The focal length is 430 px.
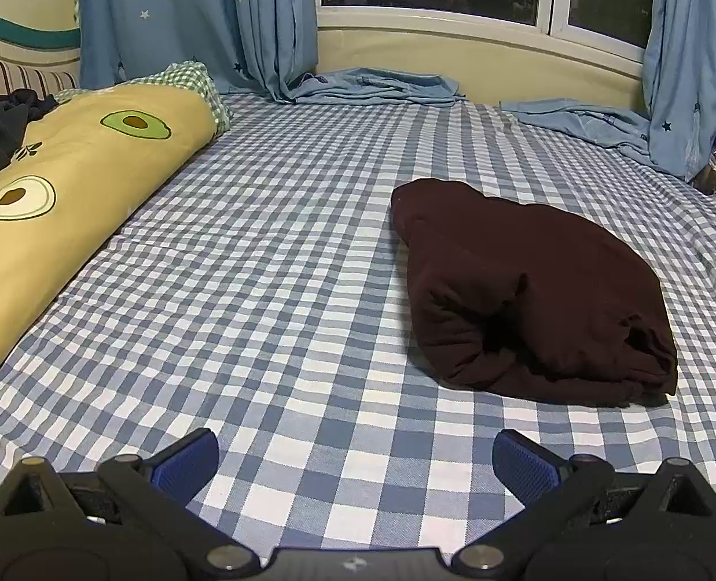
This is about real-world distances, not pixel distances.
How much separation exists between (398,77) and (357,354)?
3.602 feet

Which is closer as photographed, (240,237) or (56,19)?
(240,237)

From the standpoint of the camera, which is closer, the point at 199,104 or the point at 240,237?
the point at 240,237

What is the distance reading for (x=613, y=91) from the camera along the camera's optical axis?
1.153m

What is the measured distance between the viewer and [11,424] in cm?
28.1

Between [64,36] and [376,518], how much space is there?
5.659 ft

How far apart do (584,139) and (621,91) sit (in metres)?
0.386

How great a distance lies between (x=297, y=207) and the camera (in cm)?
58.7

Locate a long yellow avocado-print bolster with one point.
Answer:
(33, 217)

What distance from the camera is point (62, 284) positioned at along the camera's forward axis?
0.441 m

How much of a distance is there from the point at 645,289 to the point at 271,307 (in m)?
0.375

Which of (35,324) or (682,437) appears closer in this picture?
(682,437)

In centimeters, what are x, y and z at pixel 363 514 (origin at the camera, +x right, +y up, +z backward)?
(0.3, -14.6, -25.4)

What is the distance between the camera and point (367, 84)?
1.182 m

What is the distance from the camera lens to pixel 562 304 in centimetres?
32.3

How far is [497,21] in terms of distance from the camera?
3.749 feet

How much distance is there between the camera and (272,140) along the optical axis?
33.10 inches

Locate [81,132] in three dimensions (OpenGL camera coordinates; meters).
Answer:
(-0.434, 0.262, -0.546)
